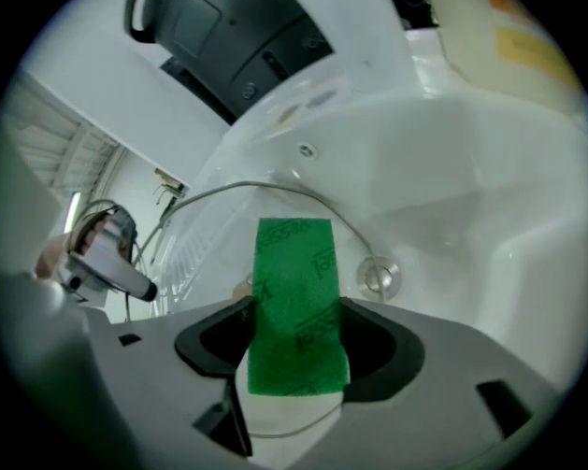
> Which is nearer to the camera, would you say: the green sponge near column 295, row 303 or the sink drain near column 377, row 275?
the green sponge
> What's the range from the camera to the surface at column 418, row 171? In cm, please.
9.0 cm
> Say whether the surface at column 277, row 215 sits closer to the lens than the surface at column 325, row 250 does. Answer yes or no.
no
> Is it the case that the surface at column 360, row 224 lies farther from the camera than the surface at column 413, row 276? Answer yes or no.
yes
